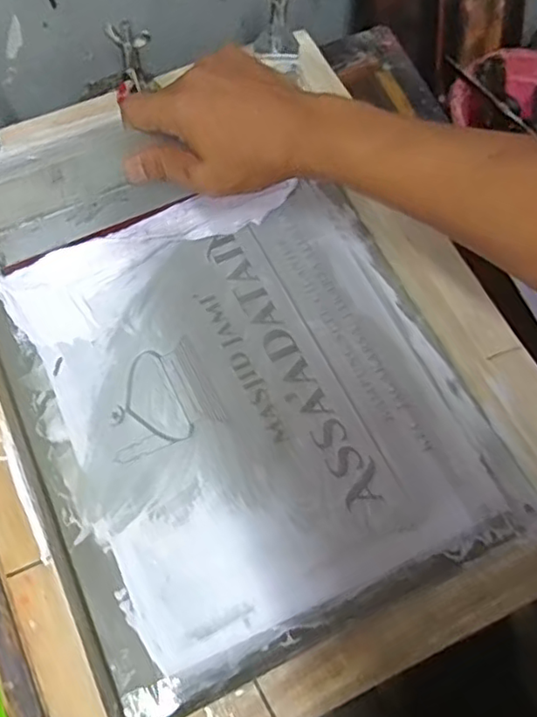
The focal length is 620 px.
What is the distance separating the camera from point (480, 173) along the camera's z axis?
0.337m

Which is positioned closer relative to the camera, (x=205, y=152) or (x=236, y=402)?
(x=205, y=152)

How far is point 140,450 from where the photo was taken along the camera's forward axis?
1.383 ft

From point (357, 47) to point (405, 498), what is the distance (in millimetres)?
412

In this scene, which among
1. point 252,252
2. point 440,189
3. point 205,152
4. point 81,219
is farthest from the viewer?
point 252,252

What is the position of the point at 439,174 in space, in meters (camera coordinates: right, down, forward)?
(0.093, -0.101, 0.349)

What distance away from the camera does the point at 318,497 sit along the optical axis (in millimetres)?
419

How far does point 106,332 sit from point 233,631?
223mm

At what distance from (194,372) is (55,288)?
12.4 centimetres

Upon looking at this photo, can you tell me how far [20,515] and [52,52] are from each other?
1.453 ft

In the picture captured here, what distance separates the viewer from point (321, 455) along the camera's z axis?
43.1 cm

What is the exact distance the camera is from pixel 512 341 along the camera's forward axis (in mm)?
431

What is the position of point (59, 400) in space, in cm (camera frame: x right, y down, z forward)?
(-14.7, 3.0, 43.1)

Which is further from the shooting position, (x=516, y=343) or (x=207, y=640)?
(x=516, y=343)

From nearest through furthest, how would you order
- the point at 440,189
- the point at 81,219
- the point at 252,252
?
the point at 440,189 → the point at 81,219 → the point at 252,252

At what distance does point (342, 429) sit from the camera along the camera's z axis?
17.26 inches

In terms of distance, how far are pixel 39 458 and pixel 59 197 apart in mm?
178

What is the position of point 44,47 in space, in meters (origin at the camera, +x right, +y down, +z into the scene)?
(-0.210, -0.291, 0.570)

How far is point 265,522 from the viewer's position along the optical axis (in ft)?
1.346

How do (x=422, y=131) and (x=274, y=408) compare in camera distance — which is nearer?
(x=422, y=131)

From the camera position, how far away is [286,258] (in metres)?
0.491

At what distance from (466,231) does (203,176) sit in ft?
0.540

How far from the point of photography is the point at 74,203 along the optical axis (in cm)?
42.5
